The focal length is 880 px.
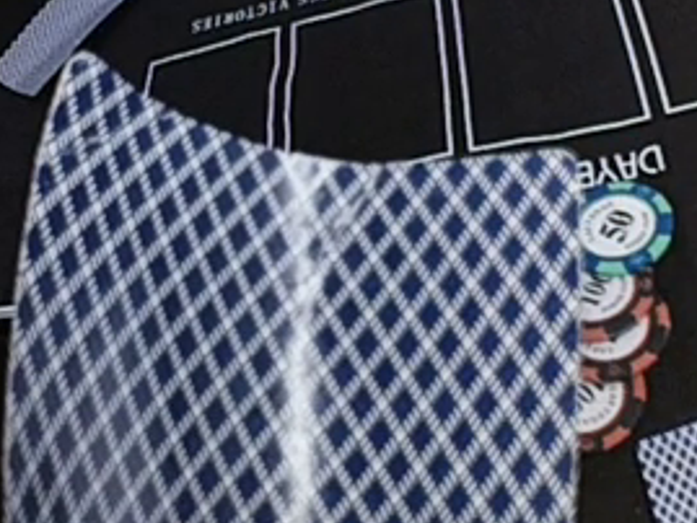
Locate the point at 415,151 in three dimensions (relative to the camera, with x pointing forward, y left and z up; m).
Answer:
(0.342, -0.026, 0.043)

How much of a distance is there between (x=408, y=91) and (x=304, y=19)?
2.98 inches

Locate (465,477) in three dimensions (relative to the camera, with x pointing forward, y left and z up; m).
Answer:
(0.077, -0.010, -0.019)

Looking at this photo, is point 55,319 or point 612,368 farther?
point 612,368

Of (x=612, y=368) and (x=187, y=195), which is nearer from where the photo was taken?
(x=187, y=195)

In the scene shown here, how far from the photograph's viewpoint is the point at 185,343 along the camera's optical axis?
0.08 meters

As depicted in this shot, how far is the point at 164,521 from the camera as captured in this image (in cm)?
7.4

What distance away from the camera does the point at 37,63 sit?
1.484ft

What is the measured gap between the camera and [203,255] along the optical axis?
0.268 ft

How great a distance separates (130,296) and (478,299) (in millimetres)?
32

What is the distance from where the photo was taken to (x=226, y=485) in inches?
2.99

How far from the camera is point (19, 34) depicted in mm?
476

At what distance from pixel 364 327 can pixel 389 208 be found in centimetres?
1.3

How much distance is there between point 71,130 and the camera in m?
0.08

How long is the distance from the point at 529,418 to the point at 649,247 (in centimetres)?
22.3

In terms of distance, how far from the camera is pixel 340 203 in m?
0.09

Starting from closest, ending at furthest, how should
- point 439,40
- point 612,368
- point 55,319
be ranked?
1. point 55,319
2. point 612,368
3. point 439,40

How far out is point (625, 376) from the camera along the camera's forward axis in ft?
0.88

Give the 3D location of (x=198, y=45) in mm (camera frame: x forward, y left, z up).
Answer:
(417, 73, 105)

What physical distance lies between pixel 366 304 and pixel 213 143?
0.072 feet

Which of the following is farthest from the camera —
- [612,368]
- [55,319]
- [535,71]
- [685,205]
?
[535,71]

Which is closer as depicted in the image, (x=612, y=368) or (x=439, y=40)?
(x=612, y=368)

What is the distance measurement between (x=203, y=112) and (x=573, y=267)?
330mm
